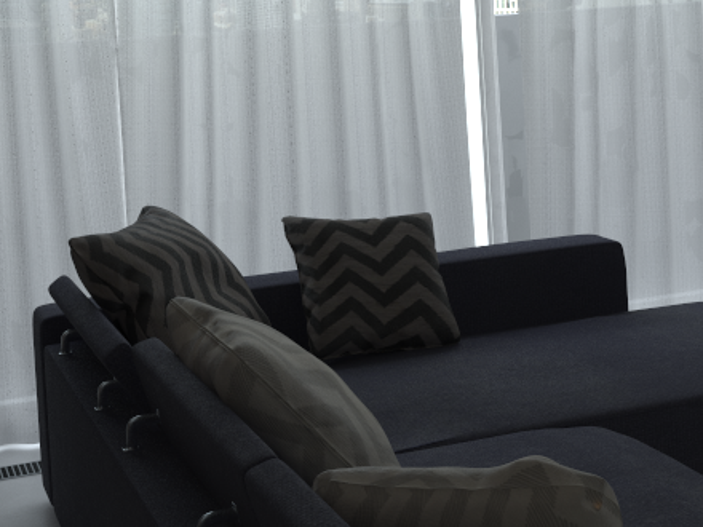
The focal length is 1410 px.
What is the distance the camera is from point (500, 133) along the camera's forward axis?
15.3 feet

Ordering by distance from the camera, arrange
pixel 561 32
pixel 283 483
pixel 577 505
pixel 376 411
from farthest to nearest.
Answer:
pixel 561 32 > pixel 376 411 > pixel 283 483 > pixel 577 505

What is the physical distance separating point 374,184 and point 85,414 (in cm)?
174

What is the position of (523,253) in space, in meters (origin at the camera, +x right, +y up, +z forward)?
(0.48, 0.03, 3.96)

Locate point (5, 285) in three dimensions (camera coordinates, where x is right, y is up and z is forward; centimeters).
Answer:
(-99, -5, 417)

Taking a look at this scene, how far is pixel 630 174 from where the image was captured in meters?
4.68

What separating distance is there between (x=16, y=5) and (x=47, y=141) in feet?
1.32

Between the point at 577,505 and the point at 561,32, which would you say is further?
the point at 561,32

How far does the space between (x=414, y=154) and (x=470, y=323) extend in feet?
2.44

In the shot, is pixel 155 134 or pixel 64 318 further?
pixel 155 134

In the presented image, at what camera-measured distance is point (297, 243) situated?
372 cm

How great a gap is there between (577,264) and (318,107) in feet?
3.15

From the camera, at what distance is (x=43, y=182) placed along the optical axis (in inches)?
163

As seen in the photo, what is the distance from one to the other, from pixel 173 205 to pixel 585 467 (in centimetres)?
185

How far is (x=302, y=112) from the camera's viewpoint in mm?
4387

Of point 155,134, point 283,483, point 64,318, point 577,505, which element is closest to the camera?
point 577,505

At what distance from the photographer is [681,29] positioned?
4.71m

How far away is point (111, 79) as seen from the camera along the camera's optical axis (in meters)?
4.14

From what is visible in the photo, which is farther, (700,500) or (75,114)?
(75,114)

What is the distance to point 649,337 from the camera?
143 inches

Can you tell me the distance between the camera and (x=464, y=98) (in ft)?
14.8

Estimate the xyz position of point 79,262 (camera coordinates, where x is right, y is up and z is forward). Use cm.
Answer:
(-59, 1, 312)

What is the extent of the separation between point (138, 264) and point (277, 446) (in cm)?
97
